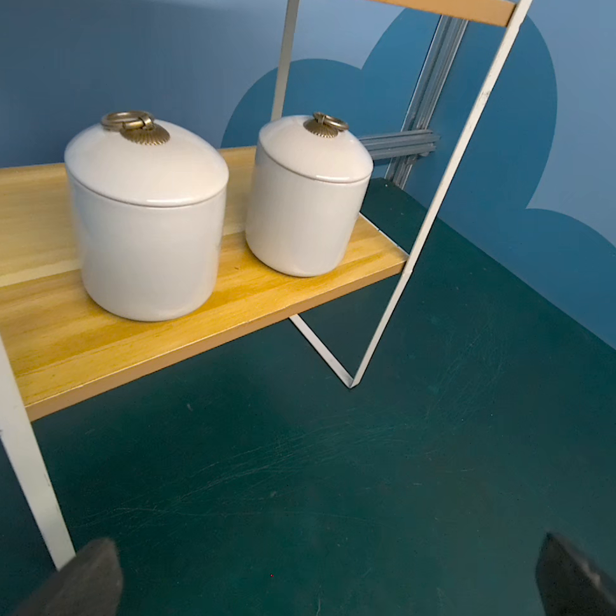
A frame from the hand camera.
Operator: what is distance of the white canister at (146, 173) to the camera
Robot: 0.188 m
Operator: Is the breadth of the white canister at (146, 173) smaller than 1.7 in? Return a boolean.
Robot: false
